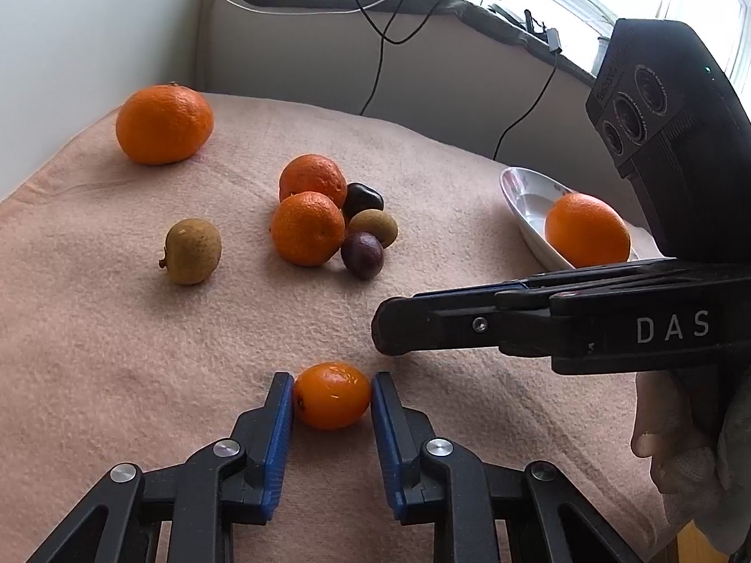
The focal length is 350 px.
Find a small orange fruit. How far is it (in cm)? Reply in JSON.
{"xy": [332, 395], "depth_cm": 10.9}
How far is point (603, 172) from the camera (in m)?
0.50
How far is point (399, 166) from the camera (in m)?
0.28
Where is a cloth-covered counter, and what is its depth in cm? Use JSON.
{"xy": [58, 359], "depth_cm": 10.5}
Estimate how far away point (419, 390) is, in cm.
13.8
